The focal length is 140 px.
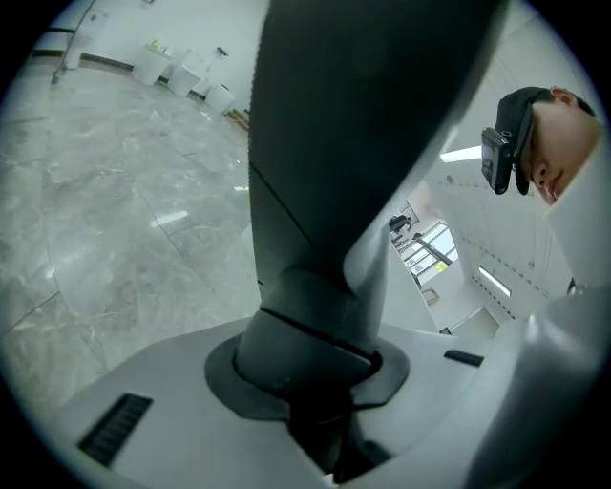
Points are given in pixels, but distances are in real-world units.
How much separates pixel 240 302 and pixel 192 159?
1.01 meters

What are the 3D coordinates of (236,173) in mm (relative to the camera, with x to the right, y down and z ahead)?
(-626, -641, 1176)

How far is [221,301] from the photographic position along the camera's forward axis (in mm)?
462

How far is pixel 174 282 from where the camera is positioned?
367 millimetres

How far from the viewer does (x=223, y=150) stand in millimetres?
1275

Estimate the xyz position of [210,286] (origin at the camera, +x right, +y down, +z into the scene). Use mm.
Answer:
(-346, 156, 466)

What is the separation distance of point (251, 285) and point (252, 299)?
0.07 metres

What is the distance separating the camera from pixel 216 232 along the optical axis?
0.63 m

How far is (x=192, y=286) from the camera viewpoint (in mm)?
412

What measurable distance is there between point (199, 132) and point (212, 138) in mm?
175

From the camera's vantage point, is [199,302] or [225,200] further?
[225,200]

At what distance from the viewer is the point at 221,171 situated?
3.277 feet

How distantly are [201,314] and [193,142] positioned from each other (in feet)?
4.43

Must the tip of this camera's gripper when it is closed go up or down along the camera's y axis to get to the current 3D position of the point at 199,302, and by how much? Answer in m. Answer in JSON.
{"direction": "down", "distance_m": 0.141}

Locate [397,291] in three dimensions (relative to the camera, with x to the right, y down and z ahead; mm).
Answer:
(482, 251, 661)

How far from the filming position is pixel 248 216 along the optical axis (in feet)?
3.06

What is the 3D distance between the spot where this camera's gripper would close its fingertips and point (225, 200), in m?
0.95

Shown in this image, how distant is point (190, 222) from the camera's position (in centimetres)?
54.6

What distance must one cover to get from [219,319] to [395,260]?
0.76 meters

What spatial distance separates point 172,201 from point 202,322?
1.799ft

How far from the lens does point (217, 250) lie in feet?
1.91
